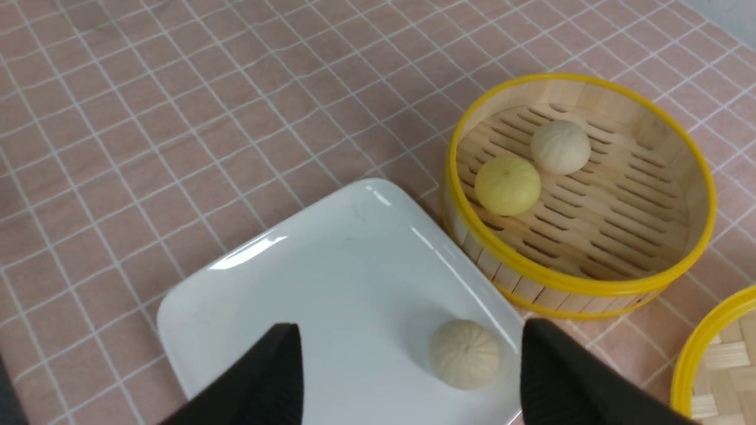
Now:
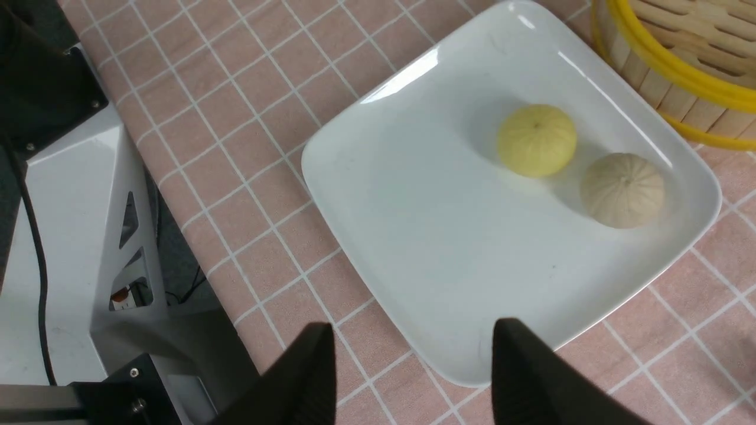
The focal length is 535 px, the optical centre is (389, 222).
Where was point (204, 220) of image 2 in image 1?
[41, 372]
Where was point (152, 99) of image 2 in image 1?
[2, 238]
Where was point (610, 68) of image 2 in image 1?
[455, 244]
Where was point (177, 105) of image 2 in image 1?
[30, 247]
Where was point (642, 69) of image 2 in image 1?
[477, 247]
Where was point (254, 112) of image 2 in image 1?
[114, 259]
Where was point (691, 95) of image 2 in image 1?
[516, 274]
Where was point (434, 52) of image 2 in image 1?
[303, 216]
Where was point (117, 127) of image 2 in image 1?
out of view
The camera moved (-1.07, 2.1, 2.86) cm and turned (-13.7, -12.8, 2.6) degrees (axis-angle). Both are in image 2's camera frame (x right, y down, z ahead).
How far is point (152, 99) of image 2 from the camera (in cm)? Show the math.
Same point in image 1: (2, 238)
Lens distortion: small
With the camera's turn undone = (2, 238) rotated by (13.7, 12.8, -2.6) degrees = (155, 127)
Shift in y = 127 - 99 = 28 px
Pixels from centre = 127 - 222 = -95 px
Depth = (focal length * move down - pixels from centre * move ahead) / shift = (535 * 2.1 - (-95) * 2.86) / 28 = (1123.5 - (-271.7)) / 28 = 1395.2 / 28 = 49.8 cm
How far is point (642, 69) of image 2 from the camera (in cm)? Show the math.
Same point in image 1: (477, 247)
Lens distortion: small
With the camera's turn undone = (477, 247) rotated by (13.7, 12.8, -2.6) degrees = (608, 107)
Shift in y = 107 - 69 = 38 px
Pixels from centre = 107 - 222 = -115 px
Depth = (focal length * move down - pixels from centre * move ahead) / shift = (535 * 2.1 - (-115) * 2.86) / 38 = (1123.5 - (-328.9)) / 38 = 1452.4 / 38 = 38.2 cm
